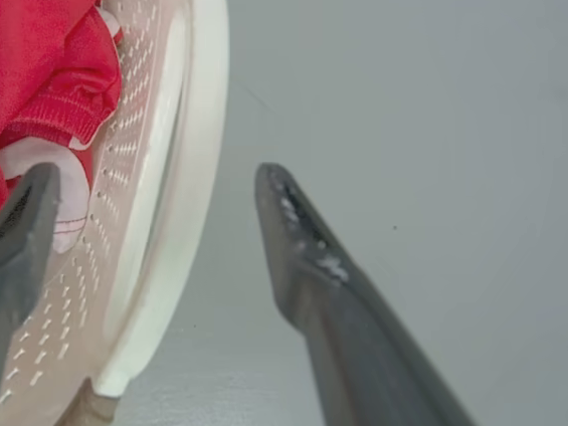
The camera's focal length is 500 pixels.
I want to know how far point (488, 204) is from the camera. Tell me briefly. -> The distance between the lens and point (488, 204) is 0.338 m.
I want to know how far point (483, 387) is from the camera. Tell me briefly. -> The distance between the lens and point (483, 387) is 0.339 m.
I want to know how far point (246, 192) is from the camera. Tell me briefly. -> The distance between the lens and point (246, 192) is 0.286 m.
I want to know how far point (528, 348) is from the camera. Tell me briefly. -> The distance between the lens and point (528, 348) is 0.348 m.
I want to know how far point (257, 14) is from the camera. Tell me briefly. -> The distance between the lens and point (257, 14) is 0.287 m.
